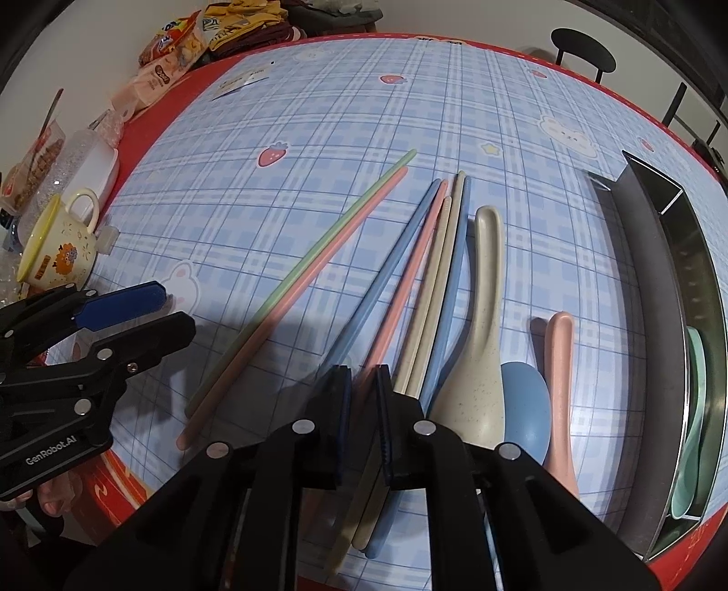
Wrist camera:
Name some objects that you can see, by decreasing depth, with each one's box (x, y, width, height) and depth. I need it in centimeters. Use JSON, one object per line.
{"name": "blue chopstick", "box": [317, 179, 124, 197], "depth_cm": 13.6}
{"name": "pink chopstick", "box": [350, 180, 98, 238], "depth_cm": 13.3}
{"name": "beige spoon", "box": [544, 311, 35, 187], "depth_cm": 11.1}
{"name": "blue spoon", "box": [501, 362, 50, 102], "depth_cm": 10.3}
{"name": "beige spoon", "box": [430, 206, 75, 242], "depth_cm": 10.1}

